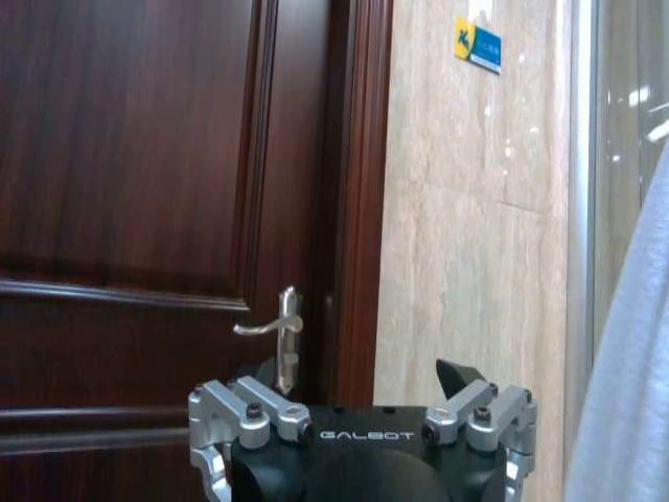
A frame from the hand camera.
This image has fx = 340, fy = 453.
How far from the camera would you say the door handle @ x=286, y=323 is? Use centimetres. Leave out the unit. 58.6
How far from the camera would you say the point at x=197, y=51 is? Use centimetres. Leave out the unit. 58.8
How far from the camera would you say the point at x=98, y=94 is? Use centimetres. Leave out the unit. 53.1
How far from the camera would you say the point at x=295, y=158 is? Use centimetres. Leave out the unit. 64.1
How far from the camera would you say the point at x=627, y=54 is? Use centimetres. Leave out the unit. 84.4
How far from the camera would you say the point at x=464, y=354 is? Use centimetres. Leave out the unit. 64.4
